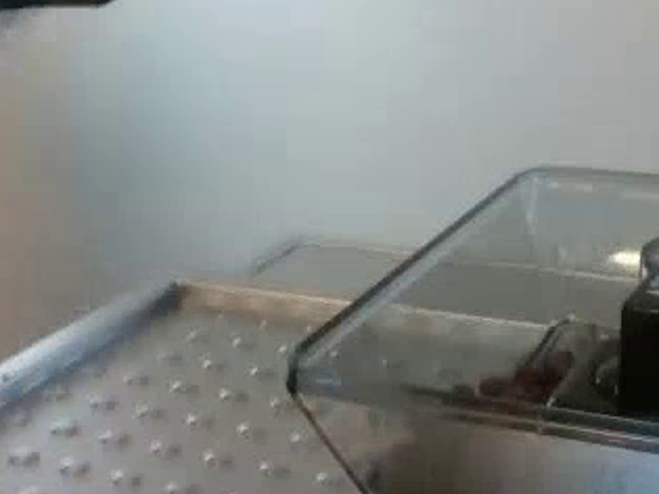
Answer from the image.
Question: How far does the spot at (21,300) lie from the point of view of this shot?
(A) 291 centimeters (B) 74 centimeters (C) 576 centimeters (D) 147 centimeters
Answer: (D) 147 centimeters

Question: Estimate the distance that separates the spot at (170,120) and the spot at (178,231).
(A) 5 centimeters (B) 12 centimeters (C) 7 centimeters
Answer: (B) 12 centimeters

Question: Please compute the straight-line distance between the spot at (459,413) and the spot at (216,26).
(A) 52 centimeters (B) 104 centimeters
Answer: (B) 104 centimeters

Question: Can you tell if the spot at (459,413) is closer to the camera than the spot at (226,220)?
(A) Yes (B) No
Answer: (A) Yes

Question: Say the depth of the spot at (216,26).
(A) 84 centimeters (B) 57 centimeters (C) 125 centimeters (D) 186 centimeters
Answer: (C) 125 centimeters

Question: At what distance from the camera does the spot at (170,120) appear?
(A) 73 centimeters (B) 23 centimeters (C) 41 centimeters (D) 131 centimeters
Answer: (D) 131 centimeters

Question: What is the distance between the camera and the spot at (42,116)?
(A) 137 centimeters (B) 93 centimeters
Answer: (A) 137 centimeters

